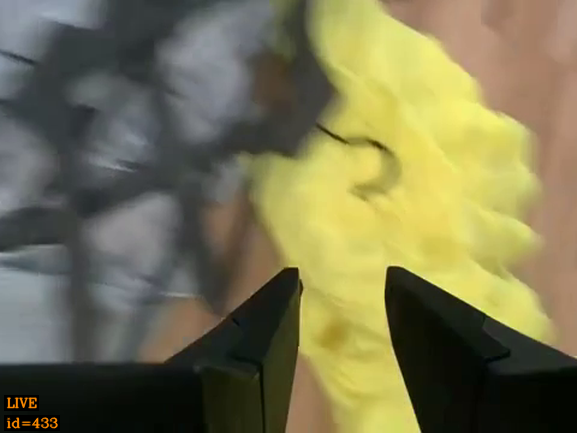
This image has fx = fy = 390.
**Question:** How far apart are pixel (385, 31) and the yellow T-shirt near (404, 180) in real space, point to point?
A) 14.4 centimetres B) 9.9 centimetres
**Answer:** A

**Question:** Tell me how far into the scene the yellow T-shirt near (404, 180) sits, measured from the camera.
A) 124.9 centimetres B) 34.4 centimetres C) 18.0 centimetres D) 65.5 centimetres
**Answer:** B

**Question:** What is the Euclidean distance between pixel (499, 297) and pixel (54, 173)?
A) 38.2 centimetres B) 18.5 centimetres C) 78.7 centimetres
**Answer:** A

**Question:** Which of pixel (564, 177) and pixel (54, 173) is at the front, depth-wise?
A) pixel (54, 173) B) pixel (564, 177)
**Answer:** A

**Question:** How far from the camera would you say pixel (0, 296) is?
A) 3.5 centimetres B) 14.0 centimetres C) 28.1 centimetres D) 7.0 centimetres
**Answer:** C

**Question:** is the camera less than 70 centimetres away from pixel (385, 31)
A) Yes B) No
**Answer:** A

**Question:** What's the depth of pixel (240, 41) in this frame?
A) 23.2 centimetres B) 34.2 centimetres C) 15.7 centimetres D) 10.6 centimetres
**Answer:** B

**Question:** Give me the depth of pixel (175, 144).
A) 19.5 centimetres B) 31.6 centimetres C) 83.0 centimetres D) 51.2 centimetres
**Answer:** B

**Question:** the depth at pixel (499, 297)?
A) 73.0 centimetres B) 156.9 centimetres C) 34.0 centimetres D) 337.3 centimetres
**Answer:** C

